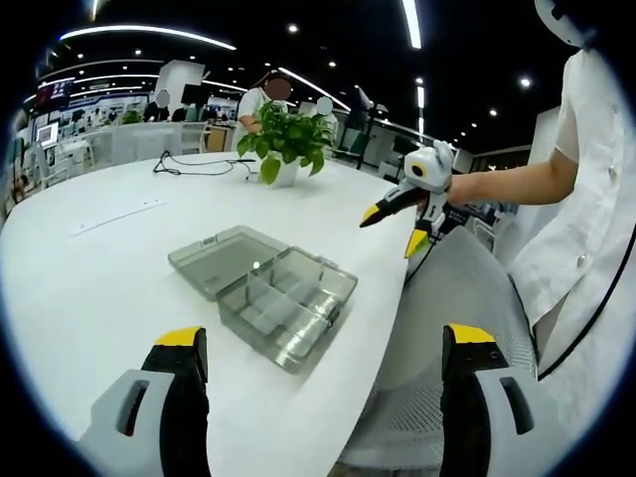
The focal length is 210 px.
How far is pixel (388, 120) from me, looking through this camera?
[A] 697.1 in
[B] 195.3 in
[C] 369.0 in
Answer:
[B]
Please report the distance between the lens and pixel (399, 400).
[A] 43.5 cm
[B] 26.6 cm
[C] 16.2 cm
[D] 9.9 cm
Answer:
[C]
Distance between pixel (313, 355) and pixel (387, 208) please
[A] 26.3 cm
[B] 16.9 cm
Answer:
[A]
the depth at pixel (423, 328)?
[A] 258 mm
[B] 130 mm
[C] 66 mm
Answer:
[A]
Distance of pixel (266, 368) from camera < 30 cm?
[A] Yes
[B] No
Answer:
[A]
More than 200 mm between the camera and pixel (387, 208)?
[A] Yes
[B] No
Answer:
[A]
